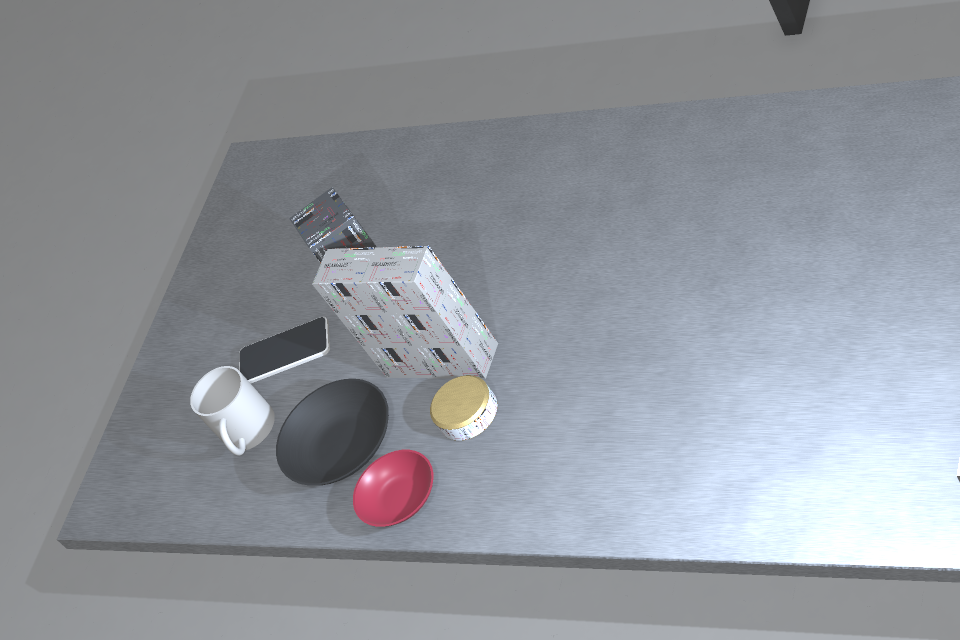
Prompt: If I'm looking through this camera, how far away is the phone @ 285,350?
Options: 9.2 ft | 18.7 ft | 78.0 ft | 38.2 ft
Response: 9.2 ft

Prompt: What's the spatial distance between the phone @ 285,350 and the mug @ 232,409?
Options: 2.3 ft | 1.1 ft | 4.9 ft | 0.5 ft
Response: 0.5 ft

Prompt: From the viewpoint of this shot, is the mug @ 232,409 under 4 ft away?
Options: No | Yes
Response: No

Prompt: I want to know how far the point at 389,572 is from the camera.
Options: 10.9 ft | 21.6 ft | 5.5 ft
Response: 10.9 ft

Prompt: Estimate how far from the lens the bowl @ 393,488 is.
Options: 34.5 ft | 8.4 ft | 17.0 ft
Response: 8.4 ft

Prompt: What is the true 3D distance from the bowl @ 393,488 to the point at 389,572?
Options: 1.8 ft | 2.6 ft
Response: 2.6 ft

